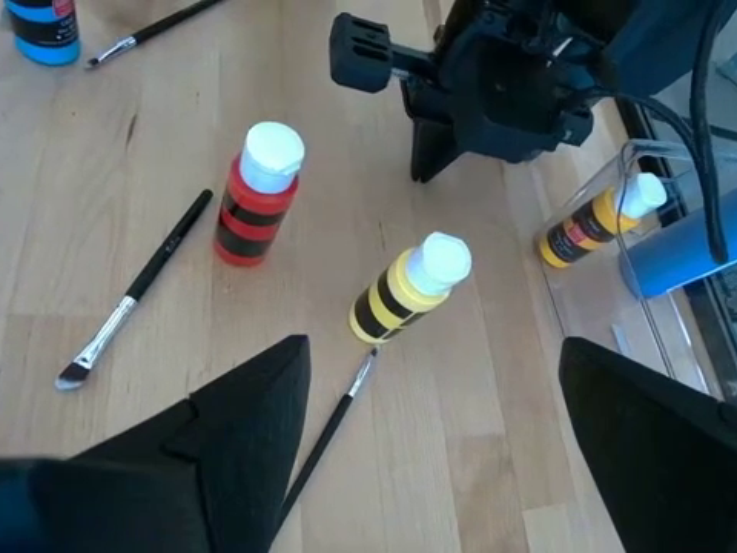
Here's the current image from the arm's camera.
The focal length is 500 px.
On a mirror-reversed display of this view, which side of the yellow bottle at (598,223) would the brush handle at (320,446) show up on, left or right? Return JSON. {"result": "right"}
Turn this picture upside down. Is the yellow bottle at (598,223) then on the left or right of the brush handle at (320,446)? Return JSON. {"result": "left"}
